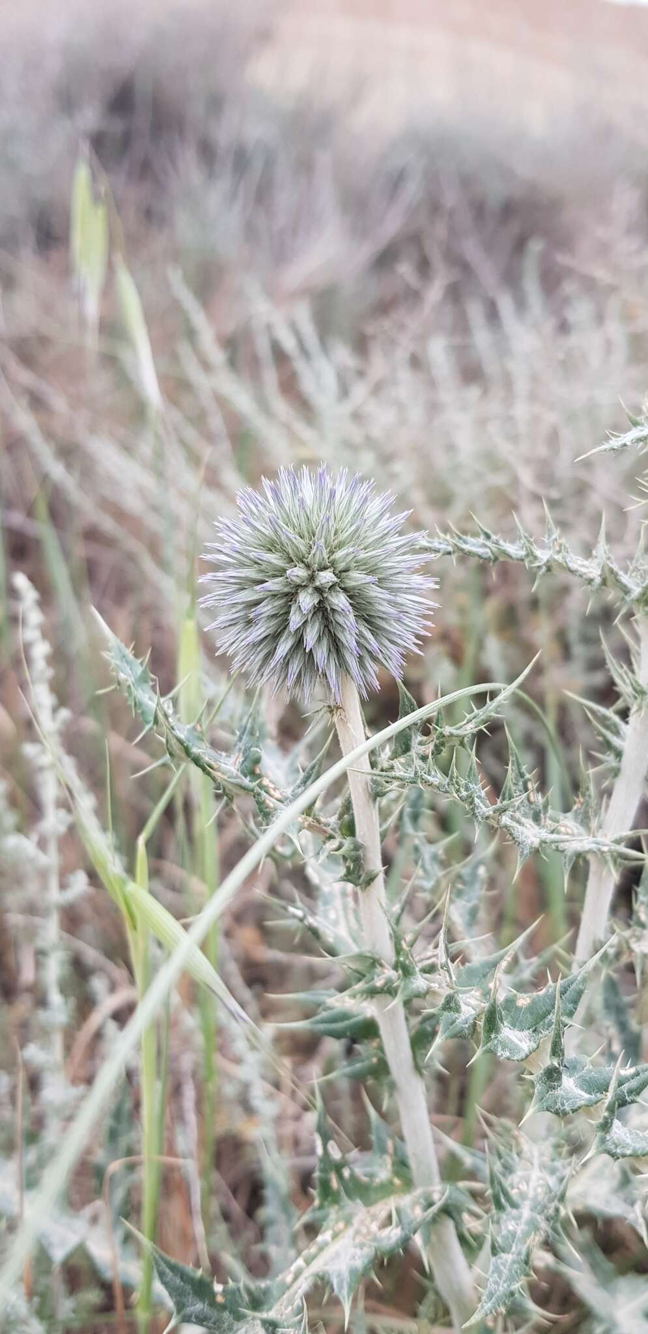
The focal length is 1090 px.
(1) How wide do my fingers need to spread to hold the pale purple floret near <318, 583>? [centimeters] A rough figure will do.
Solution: Approximately 4 cm.
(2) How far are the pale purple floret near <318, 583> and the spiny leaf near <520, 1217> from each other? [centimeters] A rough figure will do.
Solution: About 13 cm, straight-line.
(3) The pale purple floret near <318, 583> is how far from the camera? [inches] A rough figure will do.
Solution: Its depth is about 8 in.
